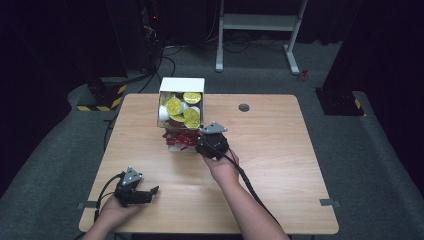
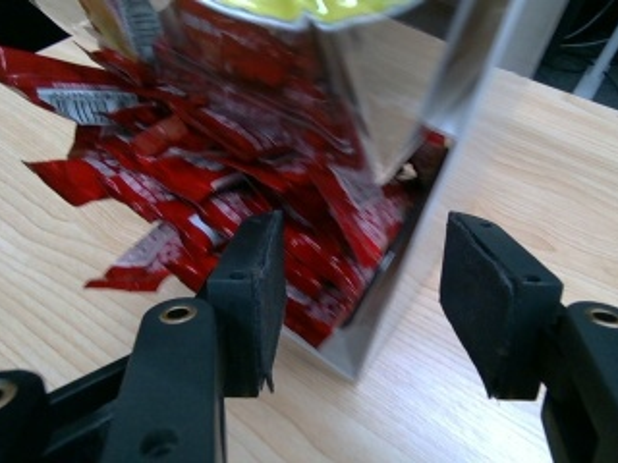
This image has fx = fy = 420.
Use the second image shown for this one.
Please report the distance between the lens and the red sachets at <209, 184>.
Around 13.2 cm
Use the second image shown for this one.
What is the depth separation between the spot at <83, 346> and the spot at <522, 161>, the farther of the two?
Around 8.3 cm
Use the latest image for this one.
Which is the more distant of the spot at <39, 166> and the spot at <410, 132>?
The spot at <39, 166>
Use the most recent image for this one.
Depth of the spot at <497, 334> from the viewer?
Around 7.7 cm
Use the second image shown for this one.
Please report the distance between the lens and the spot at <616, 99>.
Around 144.3 cm
